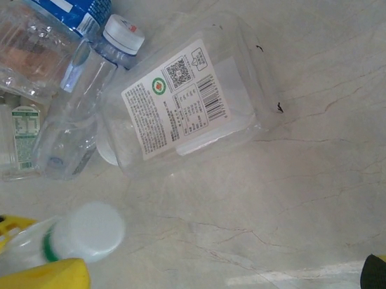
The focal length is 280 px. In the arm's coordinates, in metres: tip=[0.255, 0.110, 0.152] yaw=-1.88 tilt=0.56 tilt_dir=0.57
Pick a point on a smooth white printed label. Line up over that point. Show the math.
Smooth white printed label: pixel (178, 100)
Where the gripper would land: (301, 192)
Error right in the image ~ -0.079 m
Error up in the image ~ 0.072 m
Image right, in the arm's axes = (cos(yaw), sin(yaw)) = (cos(-1.88), sin(-1.88)) = (-0.304, -0.953)
Image up, in the arm's axes = (-sin(yaw), cos(yaw)) = (0.953, -0.304)
Move = error right * image right + error up * image up = -0.079 * (-0.304, -0.953) + 0.072 * (0.953, -0.304) = (0.093, 0.053) m
Target = tip + move = (0.255, 0.110) + (0.093, 0.053) = (0.348, 0.163) m
Distance to move = sqrt(0.093**2 + 0.053**2) = 0.107 m
Lined up already (within 0.02 m)? 0.107 >= 0.02, so no
